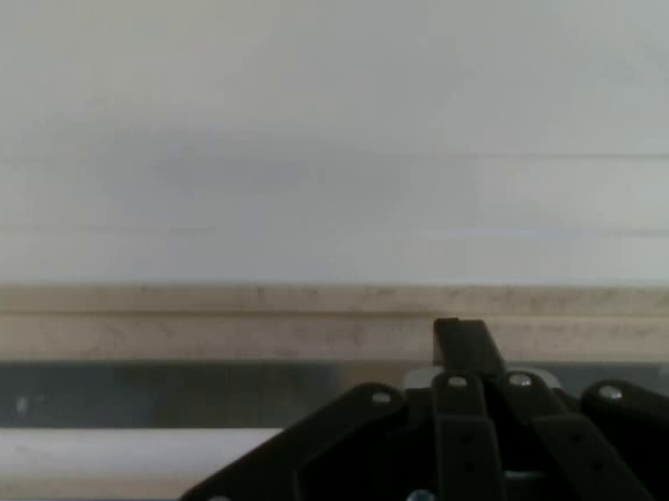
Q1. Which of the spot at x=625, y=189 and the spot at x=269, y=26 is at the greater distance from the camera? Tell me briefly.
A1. The spot at x=269, y=26 sits farther back.

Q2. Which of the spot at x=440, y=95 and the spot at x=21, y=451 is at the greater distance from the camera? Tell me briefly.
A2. The spot at x=440, y=95 sits farther back.

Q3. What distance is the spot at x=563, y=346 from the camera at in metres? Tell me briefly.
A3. Looks like 0.239 m.

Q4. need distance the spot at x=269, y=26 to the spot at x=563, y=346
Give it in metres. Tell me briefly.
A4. roughly 0.175 m

